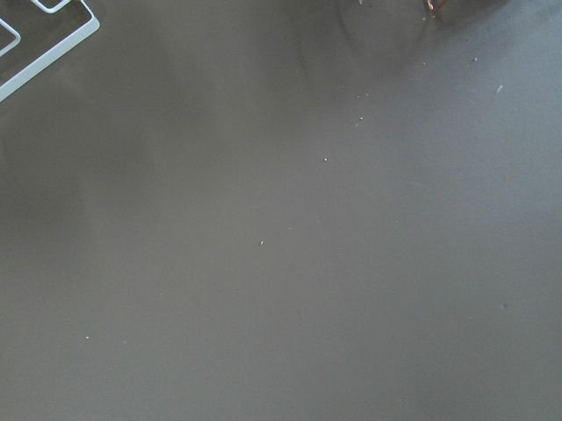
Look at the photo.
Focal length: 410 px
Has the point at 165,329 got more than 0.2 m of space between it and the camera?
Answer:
Yes
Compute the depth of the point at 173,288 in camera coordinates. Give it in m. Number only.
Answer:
0.342
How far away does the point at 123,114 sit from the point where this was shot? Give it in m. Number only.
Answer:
0.342
